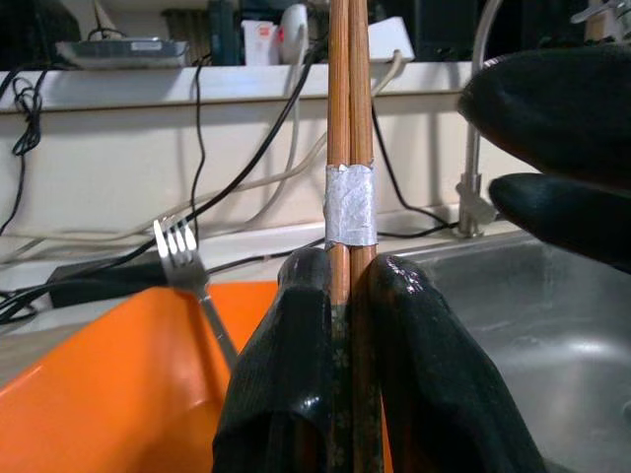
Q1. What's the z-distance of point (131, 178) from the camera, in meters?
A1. 0.477 m

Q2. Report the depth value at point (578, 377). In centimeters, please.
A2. 55.2 cm

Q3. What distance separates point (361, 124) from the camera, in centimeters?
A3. 12.0 cm

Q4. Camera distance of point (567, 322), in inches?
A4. 23.5 in

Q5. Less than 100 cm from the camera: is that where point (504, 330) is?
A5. yes

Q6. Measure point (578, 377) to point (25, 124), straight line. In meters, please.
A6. 0.760 m

